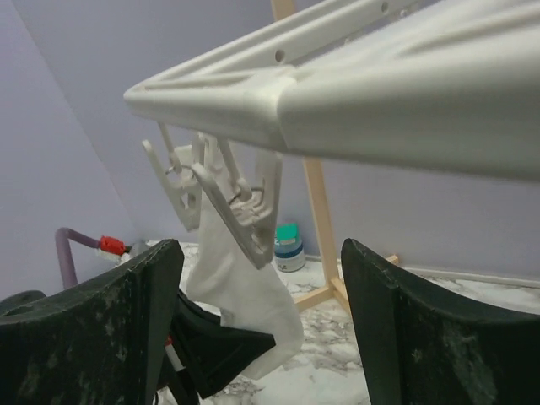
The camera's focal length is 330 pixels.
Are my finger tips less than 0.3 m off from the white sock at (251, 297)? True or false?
true
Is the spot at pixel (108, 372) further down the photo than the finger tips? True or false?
true
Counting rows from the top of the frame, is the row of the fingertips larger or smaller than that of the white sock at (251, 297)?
smaller
